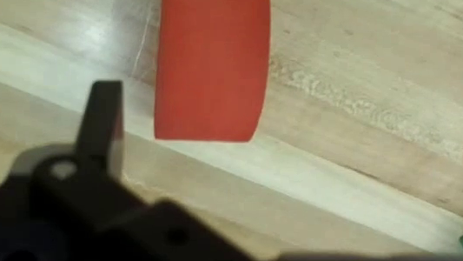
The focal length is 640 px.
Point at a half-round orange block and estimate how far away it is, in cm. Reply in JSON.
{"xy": [214, 17], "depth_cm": 20.6}
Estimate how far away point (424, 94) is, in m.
0.272
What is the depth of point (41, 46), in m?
0.255
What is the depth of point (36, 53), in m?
0.256
